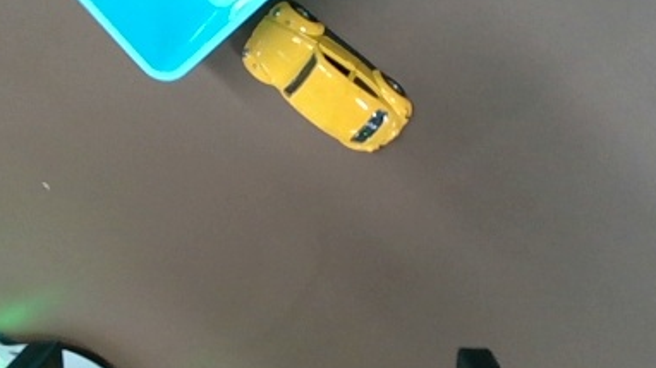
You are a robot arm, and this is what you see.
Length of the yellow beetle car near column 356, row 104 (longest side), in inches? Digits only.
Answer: 4.1
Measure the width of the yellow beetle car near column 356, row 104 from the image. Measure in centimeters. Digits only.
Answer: 5.0
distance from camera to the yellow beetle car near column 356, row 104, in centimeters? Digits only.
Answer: 38.0
